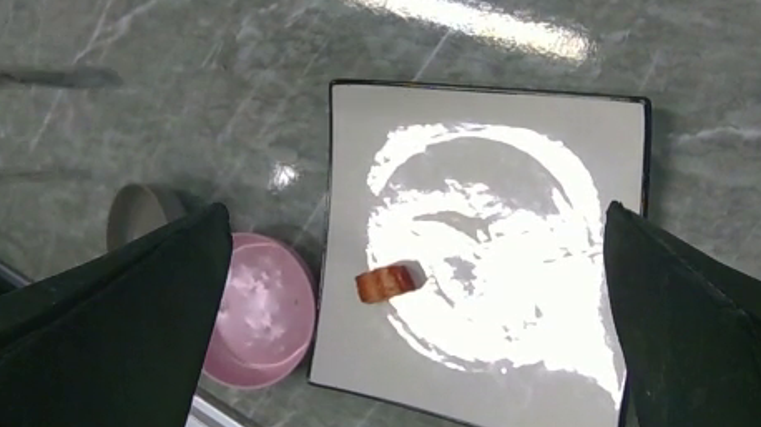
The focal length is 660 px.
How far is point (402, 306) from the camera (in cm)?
43.7
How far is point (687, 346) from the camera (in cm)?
9.8
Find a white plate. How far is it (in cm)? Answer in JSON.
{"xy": [484, 188], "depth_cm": 41.6}
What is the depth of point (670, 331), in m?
0.105
